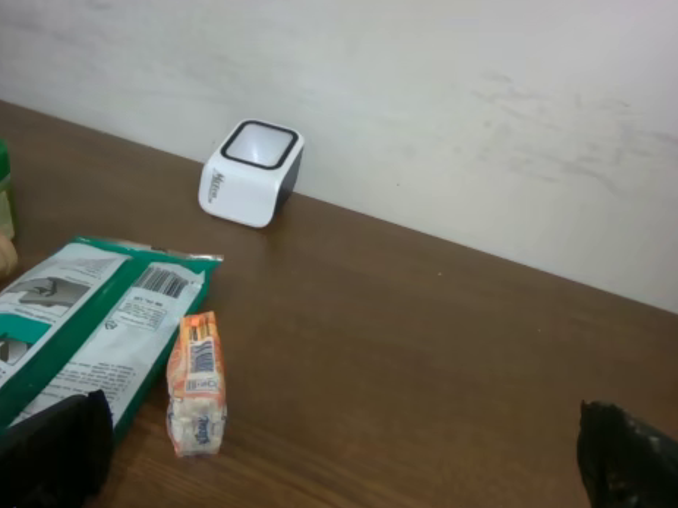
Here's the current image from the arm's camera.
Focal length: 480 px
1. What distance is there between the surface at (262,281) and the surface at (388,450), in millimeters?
205 mm
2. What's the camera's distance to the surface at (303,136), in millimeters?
629 mm
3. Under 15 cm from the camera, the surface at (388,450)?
no
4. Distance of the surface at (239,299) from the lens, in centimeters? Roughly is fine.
42 cm
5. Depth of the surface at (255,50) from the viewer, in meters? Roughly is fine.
0.60 m
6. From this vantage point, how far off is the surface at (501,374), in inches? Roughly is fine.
16 in
